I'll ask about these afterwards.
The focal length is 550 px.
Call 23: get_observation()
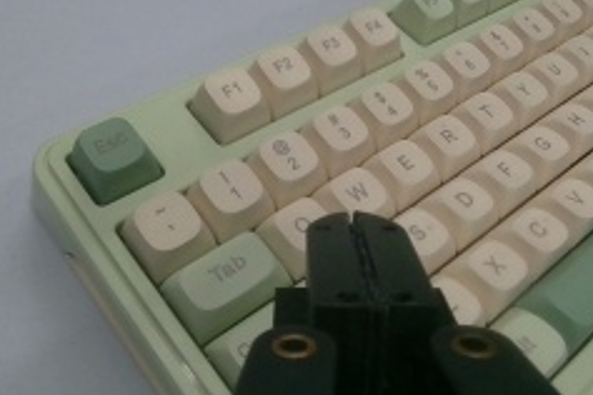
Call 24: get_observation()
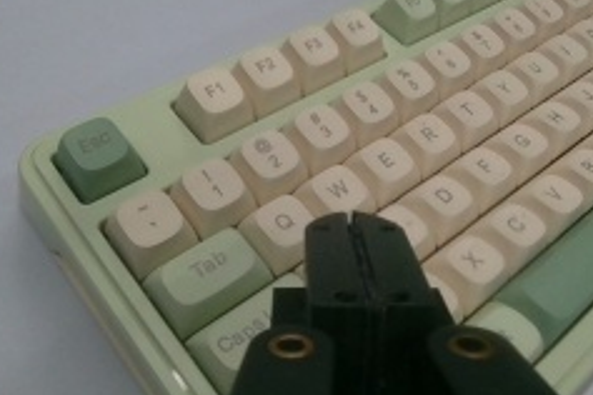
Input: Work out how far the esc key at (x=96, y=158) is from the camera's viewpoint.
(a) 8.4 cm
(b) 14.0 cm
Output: (b) 14.0 cm
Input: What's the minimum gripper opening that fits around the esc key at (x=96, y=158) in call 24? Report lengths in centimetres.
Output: 2.0 cm
